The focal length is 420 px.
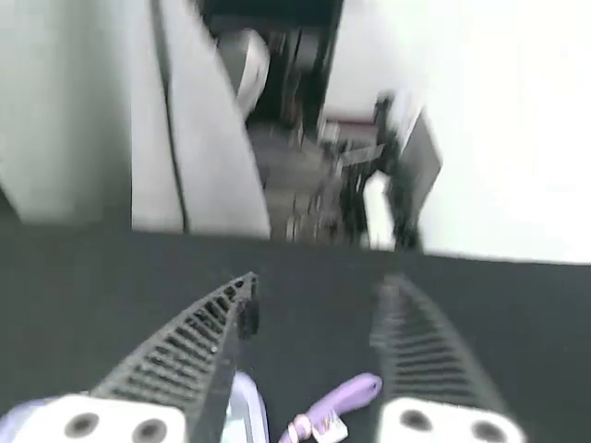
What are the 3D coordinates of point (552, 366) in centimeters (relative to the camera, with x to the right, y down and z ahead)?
(26.3, 15.2, 42.0)

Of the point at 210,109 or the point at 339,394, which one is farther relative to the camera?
the point at 210,109

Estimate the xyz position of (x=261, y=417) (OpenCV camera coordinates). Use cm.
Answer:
(-2.5, 17.9, 37.1)

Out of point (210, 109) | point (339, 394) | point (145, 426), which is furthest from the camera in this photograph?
point (210, 109)

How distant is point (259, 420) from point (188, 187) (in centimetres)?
31.7

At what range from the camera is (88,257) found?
0.494 meters

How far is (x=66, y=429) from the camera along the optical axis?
0.071 meters

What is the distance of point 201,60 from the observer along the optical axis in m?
0.484

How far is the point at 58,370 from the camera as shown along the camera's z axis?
40.1 cm

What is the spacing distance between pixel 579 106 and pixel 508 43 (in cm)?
21.1

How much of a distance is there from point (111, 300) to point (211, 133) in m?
0.230

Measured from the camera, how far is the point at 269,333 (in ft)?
1.421

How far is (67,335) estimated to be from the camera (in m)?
0.425

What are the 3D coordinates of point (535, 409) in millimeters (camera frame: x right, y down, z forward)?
(229, 182, 392)

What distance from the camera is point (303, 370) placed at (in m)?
0.408

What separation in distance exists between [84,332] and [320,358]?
0.790 feet

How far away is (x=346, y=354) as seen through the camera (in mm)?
421

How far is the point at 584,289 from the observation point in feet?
1.585

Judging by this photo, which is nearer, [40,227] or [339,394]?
[339,394]

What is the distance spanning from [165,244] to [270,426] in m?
0.246

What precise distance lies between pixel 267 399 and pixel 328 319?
4.00 inches

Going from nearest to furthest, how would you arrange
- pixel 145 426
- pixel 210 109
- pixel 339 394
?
pixel 145 426
pixel 339 394
pixel 210 109

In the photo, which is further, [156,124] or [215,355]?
[156,124]
